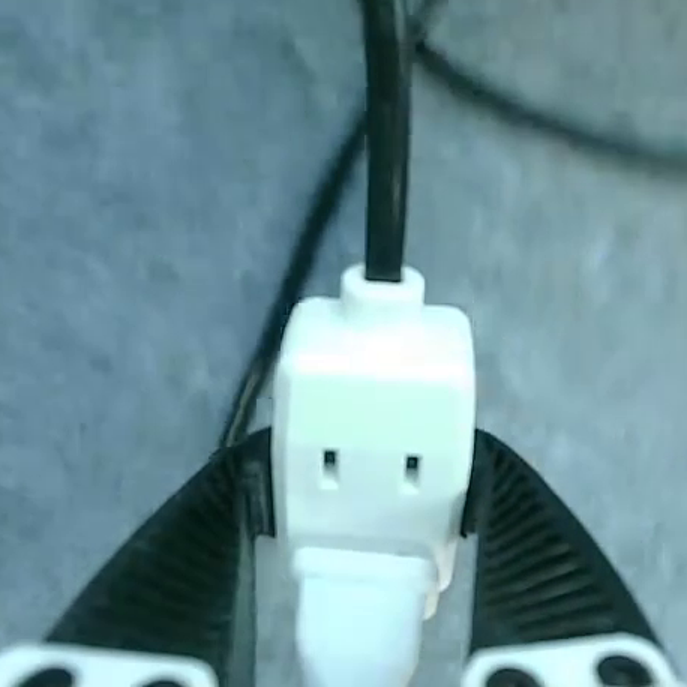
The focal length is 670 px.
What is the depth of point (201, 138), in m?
0.145
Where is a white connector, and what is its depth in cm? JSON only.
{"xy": [354, 470], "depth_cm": 10.9}
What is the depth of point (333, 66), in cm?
14.1
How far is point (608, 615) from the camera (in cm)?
8.4
